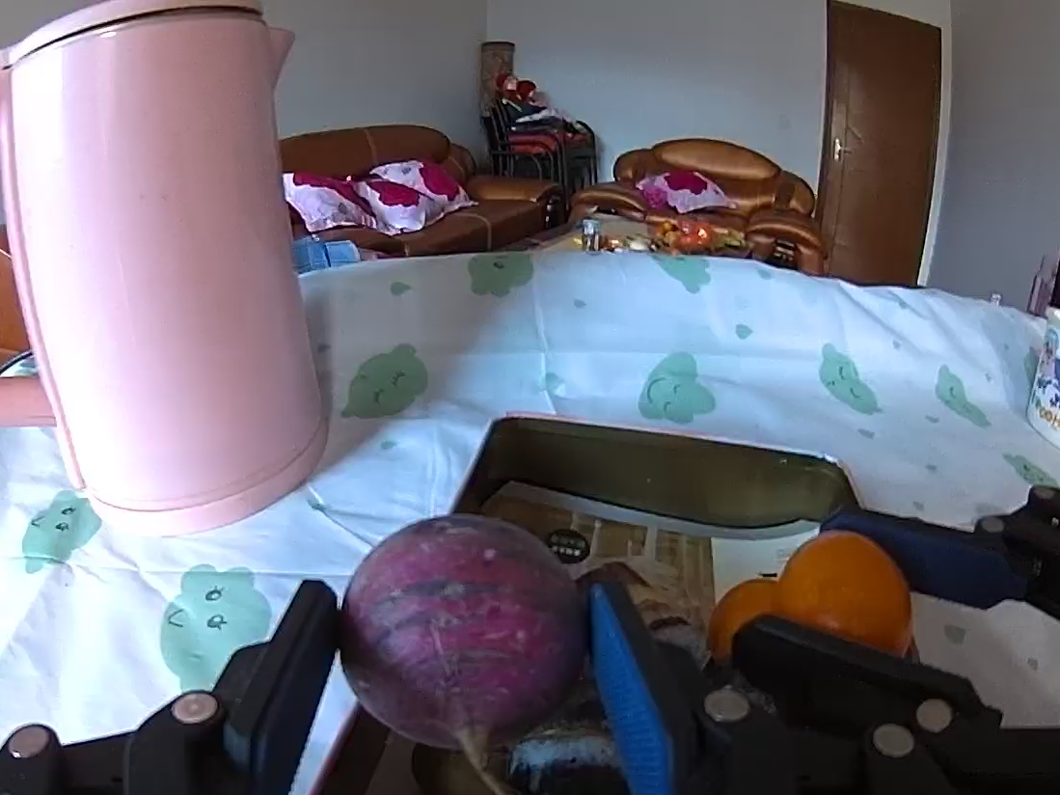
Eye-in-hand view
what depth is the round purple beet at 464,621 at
That's 10.0 cm.
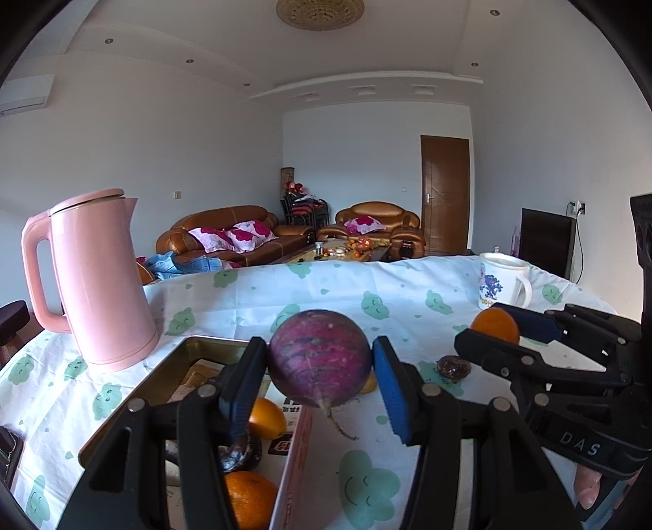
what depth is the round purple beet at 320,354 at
That's 10.1 cm.
